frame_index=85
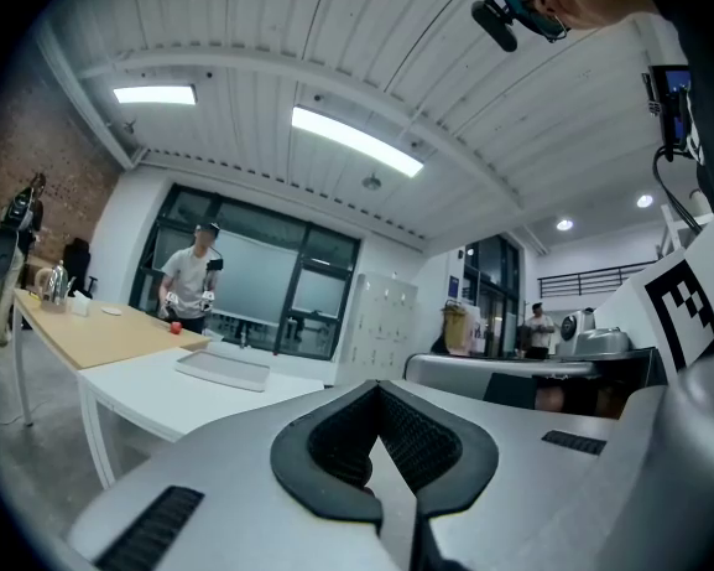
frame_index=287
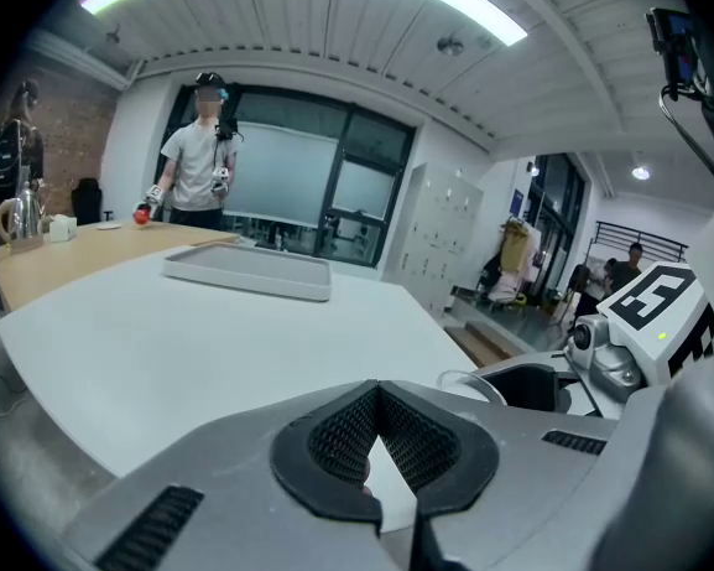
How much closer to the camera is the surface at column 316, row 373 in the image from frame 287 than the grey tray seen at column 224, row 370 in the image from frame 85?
48 cm
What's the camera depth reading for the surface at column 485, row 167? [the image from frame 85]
approx. 144 cm
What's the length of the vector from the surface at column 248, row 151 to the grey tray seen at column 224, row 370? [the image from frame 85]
approx. 269 cm
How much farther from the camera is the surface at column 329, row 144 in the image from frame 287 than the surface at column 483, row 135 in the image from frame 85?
97 cm
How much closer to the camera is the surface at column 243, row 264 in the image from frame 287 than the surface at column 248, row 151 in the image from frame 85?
160 cm
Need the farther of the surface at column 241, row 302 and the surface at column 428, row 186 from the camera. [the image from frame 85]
the surface at column 241, row 302
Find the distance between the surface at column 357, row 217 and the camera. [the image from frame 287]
approx. 254 cm
